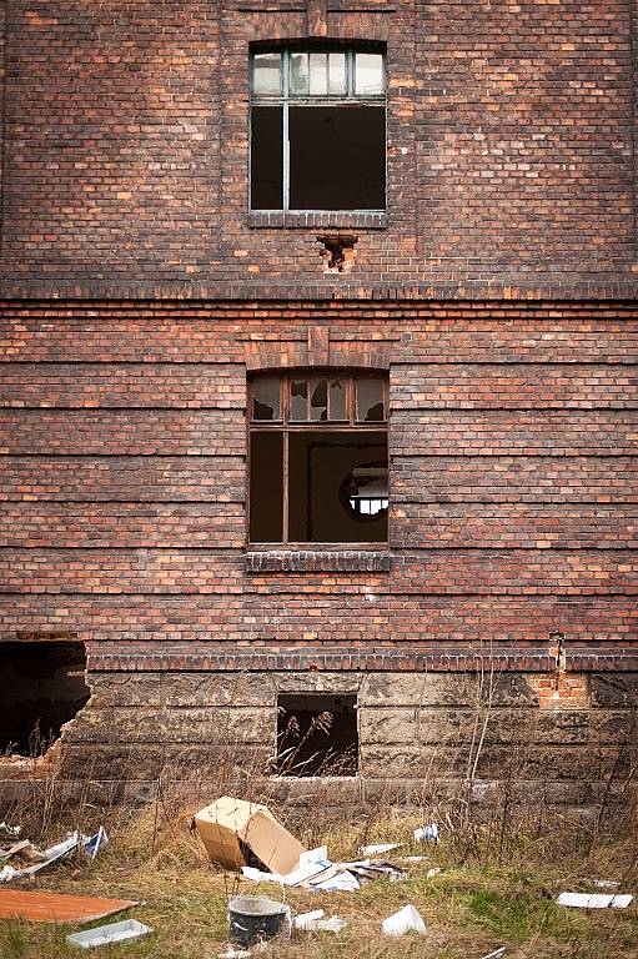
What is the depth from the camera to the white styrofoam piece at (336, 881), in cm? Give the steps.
Edges: (312, 886), (360, 884)
Real size across the line of sight: about 34.0 cm
Size in pixels = sqrt((360 - 312)^2 + (886 - 884)^2) = 48 px
Focal length: about 1140 px
Distance = focal length * real size / size in pixels = 1140 * 34.0 / 48 = 807.5 cm
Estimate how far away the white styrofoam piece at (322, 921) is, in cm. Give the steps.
Edges: (292, 919), (347, 922)
Real size across the line of sight: about 34.7 cm
Size in pixels = sqrt((347 - 292)^2 + (922 - 919)^2) = 55 px
Distance = focal length * real size / size in pixels = 1140 * 34.7 / 55 = 719.2 cm
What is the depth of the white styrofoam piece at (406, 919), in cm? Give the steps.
Edges: (381, 927), (426, 927)
Real size across the line of sight: about 28.2 cm
Size in pixels = 426 - 381 = 45 px
Distance = focal length * real size / size in pixels = 1140 * 28.2 / 45 = 714.4 cm
